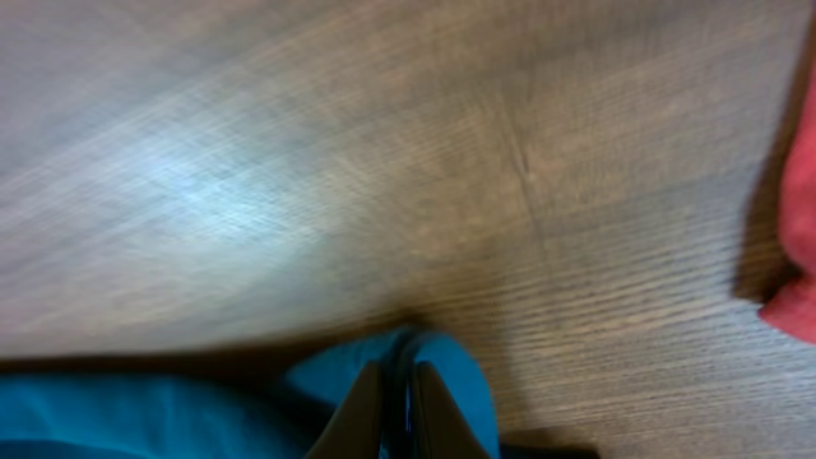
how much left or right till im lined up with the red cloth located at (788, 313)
0.122 m to the right.

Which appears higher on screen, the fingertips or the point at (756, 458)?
The fingertips.

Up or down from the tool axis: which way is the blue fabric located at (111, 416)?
Down.

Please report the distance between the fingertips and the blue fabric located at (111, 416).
About 0.195 m.

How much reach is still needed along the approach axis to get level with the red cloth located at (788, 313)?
About 0.036 m.

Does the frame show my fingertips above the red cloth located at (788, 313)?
No.

